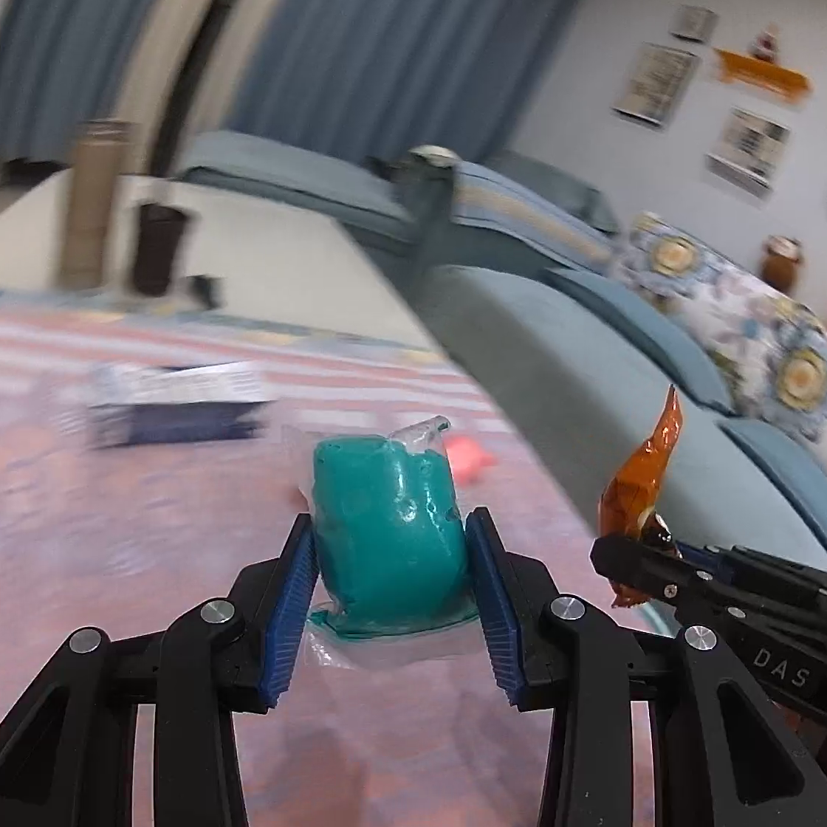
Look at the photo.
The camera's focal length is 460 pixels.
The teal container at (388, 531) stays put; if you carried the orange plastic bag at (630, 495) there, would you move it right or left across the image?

left

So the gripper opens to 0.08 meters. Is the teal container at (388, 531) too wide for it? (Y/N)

N.

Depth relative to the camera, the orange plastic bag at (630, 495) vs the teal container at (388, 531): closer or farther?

farther

